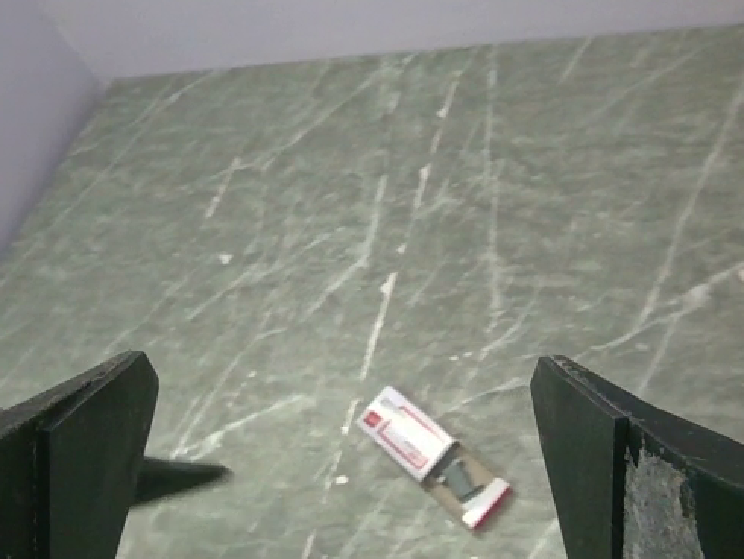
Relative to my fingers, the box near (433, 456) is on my right.
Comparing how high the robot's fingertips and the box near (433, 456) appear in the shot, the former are higher.
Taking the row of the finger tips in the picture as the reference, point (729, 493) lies below it.
